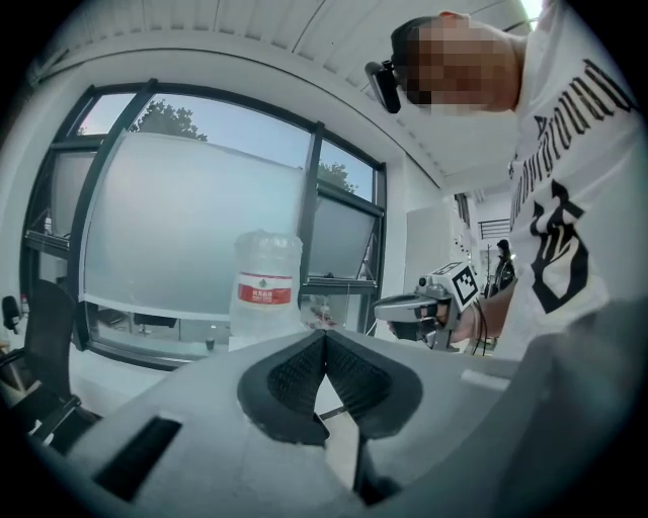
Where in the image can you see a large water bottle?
[267, 288]

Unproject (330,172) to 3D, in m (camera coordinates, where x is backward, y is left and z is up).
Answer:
(-1.415, -0.062, 0.844)

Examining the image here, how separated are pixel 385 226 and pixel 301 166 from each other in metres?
1.06

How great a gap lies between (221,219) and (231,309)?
2.249 ft

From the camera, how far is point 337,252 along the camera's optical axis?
1.48m

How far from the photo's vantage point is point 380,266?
156.4 centimetres

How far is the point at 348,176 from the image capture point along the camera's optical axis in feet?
5.08

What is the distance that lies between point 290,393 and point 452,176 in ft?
10.92

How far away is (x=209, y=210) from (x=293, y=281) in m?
0.82

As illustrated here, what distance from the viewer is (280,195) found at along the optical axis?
43.53 inches

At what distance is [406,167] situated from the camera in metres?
1.53

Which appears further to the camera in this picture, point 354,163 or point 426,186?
point 426,186

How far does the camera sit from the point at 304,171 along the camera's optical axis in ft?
3.96

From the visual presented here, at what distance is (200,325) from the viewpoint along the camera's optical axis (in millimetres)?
956

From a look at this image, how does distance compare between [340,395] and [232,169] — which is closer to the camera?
[340,395]

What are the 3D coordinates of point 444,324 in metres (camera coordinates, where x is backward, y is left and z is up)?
(-0.206, -0.203, -0.115)

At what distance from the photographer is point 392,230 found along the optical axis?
154.0cm

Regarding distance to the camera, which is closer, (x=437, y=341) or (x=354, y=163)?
(x=437, y=341)
